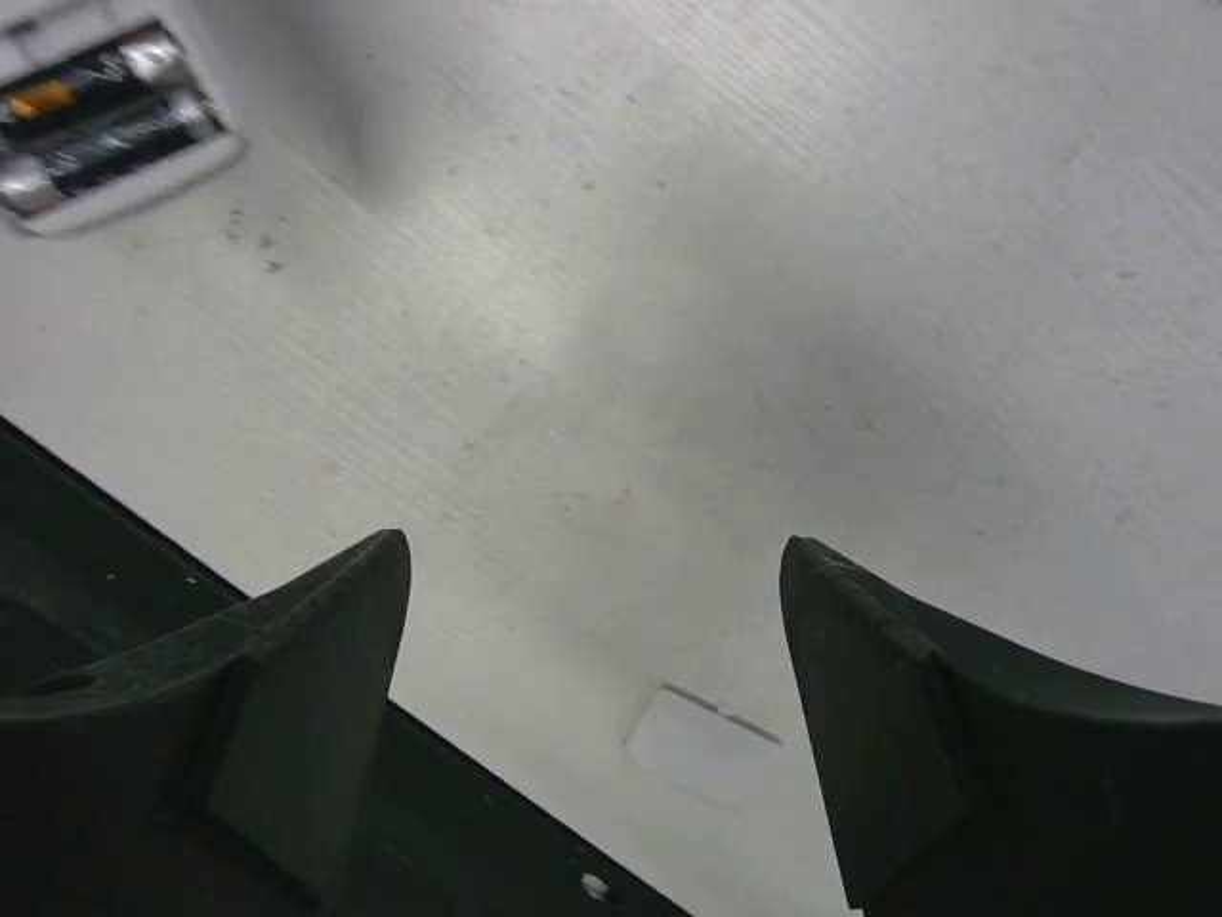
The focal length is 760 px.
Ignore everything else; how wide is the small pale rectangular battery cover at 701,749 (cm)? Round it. 5
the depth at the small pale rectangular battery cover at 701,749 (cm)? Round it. 27
